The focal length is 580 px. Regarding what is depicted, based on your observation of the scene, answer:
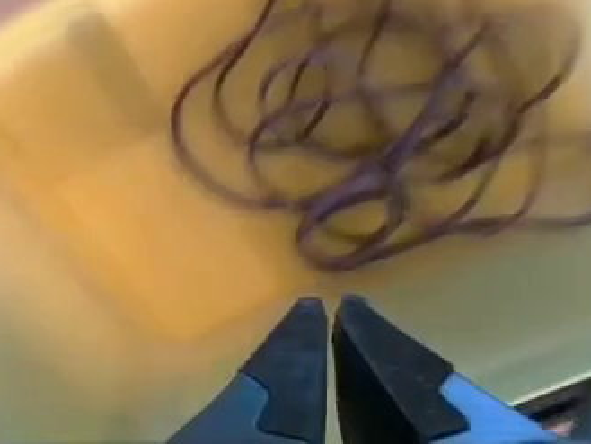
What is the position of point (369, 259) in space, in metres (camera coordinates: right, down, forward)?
(0.024, 0.012, 0.193)

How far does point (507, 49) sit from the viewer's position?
162 millimetres

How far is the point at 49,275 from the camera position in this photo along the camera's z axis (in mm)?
182

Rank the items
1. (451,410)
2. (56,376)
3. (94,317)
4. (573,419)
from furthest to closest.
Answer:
(94,317) > (56,376) > (573,419) > (451,410)

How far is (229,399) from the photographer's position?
2.61 inches

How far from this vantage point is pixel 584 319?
0.148m

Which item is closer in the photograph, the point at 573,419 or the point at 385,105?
the point at 573,419

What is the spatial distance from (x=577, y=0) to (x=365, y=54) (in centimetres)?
5.7

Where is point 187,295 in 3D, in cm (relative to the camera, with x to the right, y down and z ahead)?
(-3.7, 2.5, 19.8)

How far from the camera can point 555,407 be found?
0.491 feet

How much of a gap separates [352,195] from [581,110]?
70mm

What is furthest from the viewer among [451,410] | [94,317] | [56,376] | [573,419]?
[94,317]

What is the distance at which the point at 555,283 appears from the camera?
6.31 inches

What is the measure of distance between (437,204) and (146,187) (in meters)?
0.090

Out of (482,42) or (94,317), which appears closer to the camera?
(482,42)

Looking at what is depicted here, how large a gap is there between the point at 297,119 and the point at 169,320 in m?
0.085

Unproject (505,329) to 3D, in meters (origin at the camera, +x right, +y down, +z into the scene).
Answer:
(0.056, 0.029, 0.157)

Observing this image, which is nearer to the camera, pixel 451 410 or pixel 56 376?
pixel 451 410

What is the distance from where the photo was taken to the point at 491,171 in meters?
0.179

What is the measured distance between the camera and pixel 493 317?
0.161 meters

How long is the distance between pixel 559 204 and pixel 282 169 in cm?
8.4

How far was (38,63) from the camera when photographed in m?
0.155

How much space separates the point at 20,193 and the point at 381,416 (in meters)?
0.143
